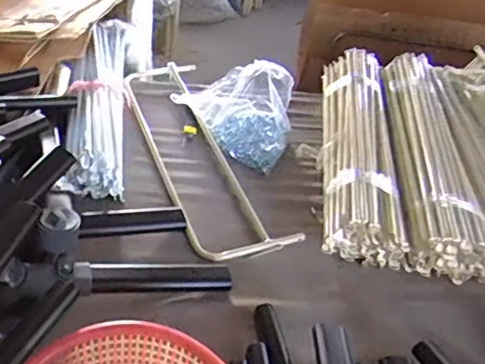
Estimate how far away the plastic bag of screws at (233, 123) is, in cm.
124.7
